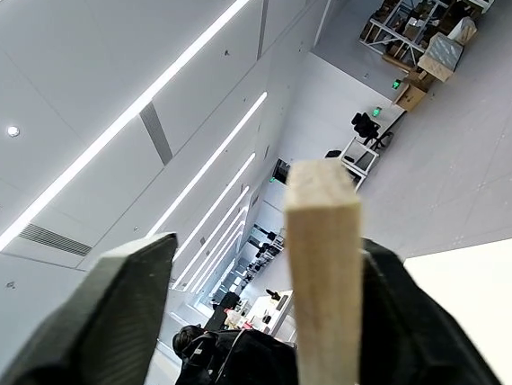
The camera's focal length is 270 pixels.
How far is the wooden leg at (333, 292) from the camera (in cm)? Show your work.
Physical size ≈ 1.5 cm
Edges: (293, 293), (362, 292)
Apparent size = √((362 − 293)² + (293 − 292)²) = 69 px
Distance = focal length × physical size / apparent size = 270 × 1.5 / 69 = 5.9 cm
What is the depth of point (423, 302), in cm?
6.1
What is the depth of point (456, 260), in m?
0.575
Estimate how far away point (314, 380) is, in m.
0.075
